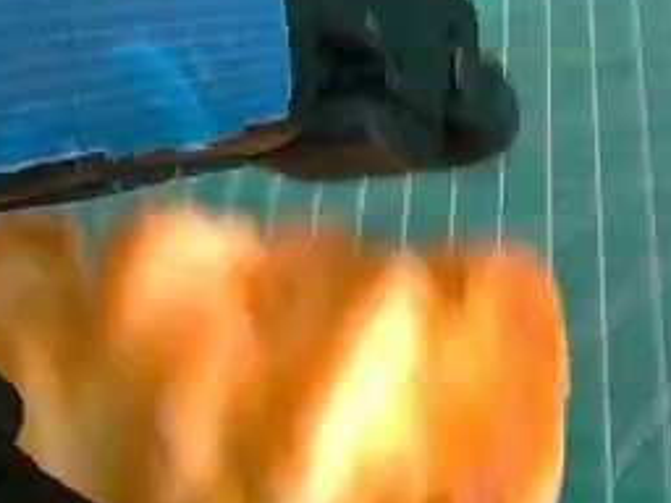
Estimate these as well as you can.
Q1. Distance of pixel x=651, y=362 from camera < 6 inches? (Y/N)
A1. N

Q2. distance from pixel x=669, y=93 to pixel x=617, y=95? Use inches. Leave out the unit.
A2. 0.4

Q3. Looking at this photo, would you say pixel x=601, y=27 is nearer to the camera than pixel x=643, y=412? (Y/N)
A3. N

